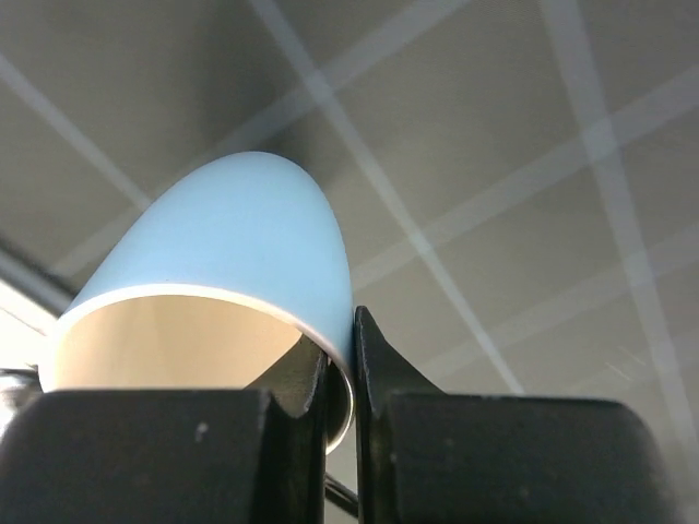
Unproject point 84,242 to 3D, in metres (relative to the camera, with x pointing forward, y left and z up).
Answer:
(0.234, 0.146, 0.012)

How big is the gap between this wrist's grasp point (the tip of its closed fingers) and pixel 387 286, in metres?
0.121

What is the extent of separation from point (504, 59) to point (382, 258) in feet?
0.394

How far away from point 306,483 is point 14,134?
0.226 m

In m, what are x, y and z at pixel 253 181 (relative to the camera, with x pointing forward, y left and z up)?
(0.137, 0.031, 0.026)

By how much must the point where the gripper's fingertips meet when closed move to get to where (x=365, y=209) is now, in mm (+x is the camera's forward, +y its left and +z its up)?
(87, -11, 49)

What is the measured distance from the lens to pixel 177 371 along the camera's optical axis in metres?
0.148

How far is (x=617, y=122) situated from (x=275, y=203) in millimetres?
192

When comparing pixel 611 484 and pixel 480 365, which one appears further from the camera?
pixel 480 365

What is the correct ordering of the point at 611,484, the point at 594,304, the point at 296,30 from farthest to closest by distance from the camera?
the point at 594,304, the point at 296,30, the point at 611,484

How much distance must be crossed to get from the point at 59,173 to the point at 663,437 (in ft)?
1.676

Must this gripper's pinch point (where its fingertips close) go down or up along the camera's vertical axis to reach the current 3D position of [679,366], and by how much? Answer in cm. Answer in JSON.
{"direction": "down", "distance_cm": 6.2}

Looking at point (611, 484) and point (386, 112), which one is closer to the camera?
point (611, 484)

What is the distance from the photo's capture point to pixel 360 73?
19.7cm

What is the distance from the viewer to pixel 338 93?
0.660ft

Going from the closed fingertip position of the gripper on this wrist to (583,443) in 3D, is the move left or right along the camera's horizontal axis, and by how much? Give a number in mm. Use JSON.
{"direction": "right", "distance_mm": 21}

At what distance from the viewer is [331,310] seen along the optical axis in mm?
111

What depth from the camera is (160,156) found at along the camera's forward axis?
211mm

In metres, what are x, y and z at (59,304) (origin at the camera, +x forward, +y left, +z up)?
(0.256, 0.176, -0.024)

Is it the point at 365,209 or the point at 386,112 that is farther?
the point at 365,209

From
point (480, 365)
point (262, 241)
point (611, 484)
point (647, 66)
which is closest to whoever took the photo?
point (611, 484)

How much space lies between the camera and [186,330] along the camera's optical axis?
0.155m

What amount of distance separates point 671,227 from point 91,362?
1.011 feet

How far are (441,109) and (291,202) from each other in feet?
0.368

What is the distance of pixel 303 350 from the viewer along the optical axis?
105 millimetres

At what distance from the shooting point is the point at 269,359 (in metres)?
0.161

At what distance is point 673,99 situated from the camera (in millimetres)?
216
